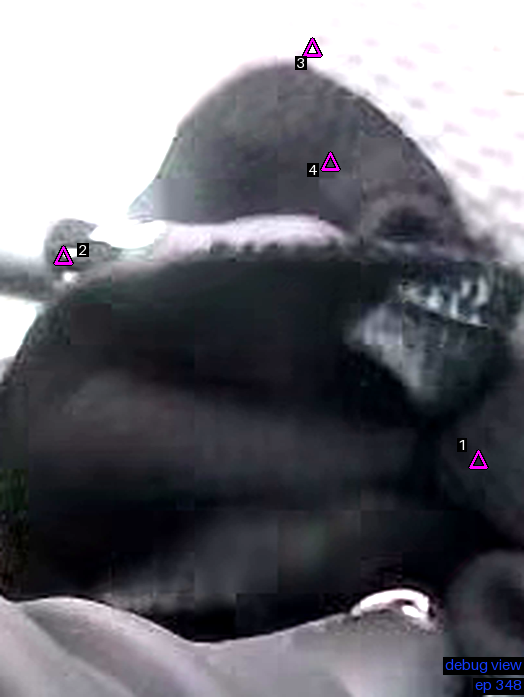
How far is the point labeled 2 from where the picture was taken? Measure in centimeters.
roughly 11.2cm

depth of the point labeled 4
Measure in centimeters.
roughly 10.3cm

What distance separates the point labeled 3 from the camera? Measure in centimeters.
roughly 12.9cm

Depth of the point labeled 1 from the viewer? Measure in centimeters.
roughly 8.6cm

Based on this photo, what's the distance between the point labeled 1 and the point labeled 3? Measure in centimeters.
roughly 6.9cm

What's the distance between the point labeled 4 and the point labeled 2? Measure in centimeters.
roughly 3.5cm

